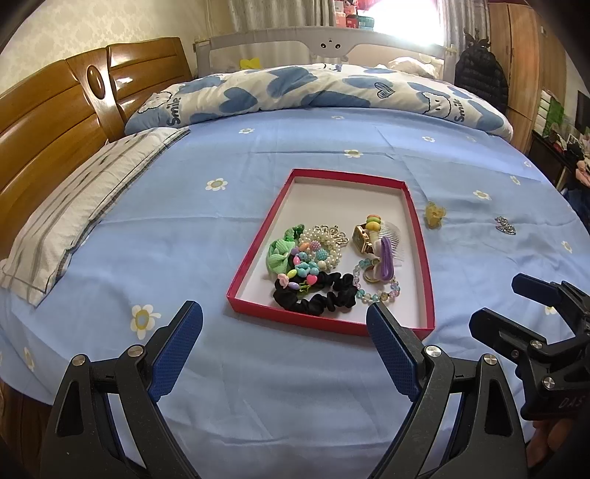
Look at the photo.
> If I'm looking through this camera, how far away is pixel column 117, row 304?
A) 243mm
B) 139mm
A)
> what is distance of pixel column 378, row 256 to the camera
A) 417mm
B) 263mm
B)
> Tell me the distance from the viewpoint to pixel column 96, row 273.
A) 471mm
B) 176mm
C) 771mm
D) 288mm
D)
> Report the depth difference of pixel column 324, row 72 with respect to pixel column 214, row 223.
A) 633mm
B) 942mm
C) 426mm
C)
